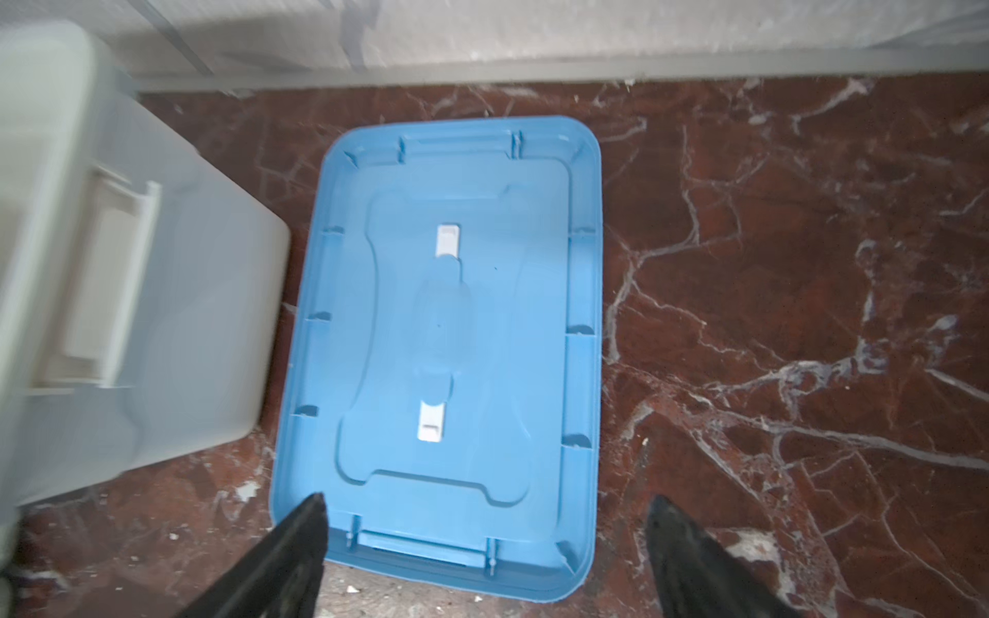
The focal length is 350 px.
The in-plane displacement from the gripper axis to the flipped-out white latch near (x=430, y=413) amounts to 3.7 cm to the left and 10.3 cm down.
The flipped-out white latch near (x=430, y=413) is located 18.6 cm from the end effector's fingertips.
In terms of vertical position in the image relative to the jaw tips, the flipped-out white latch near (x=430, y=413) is further up.
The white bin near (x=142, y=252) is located 19.6 cm from the end effector's fingertips.
